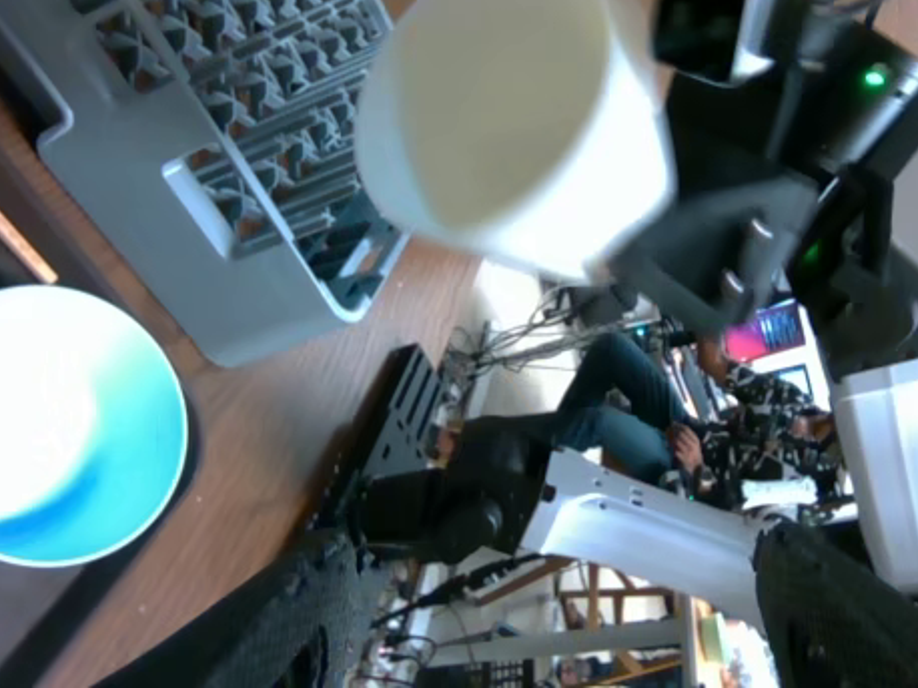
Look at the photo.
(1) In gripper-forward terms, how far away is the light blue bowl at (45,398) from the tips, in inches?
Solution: 7.5in.
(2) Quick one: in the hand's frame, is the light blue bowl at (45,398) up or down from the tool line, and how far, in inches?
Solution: Down 3.7in.
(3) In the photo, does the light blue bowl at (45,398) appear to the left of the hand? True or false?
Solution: True.
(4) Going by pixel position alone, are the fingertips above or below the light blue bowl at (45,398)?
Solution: Below.
